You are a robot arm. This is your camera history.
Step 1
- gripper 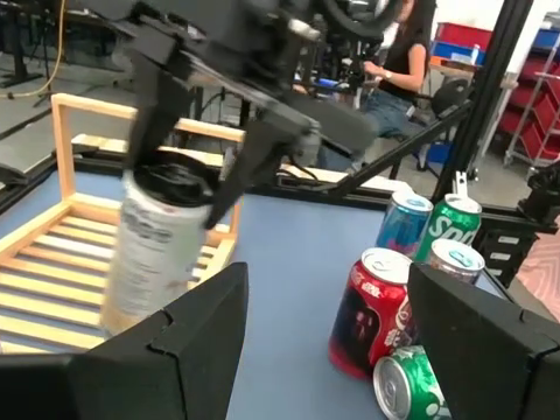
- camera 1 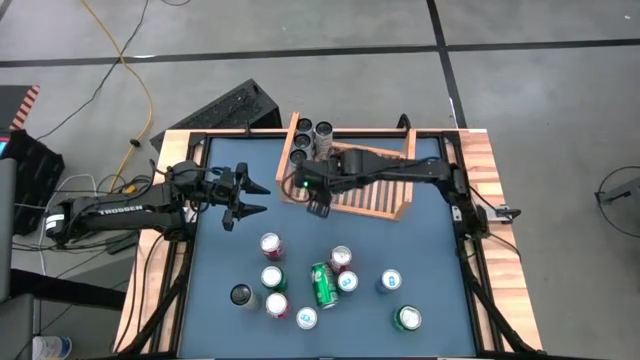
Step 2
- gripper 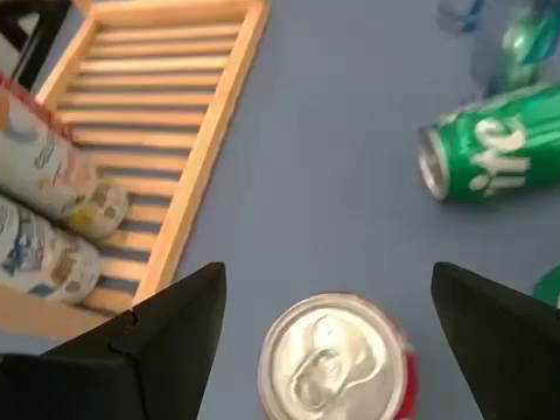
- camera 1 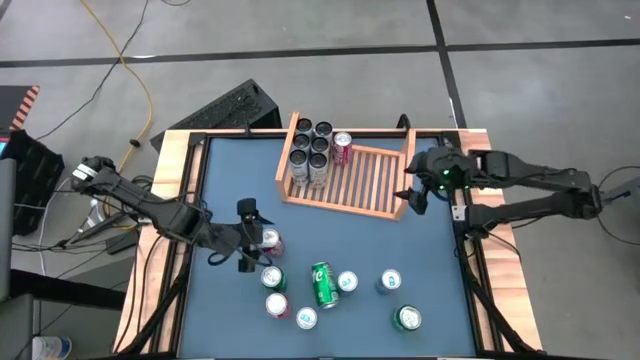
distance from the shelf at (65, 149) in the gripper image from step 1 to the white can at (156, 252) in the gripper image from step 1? 375 millimetres
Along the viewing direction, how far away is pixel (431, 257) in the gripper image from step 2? 272 millimetres
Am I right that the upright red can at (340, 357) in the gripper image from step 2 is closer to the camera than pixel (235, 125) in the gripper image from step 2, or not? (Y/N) Y
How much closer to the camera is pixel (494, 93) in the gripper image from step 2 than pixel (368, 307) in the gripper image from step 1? 64 millimetres
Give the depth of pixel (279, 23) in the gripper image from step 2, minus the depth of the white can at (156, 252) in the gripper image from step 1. 199 millimetres
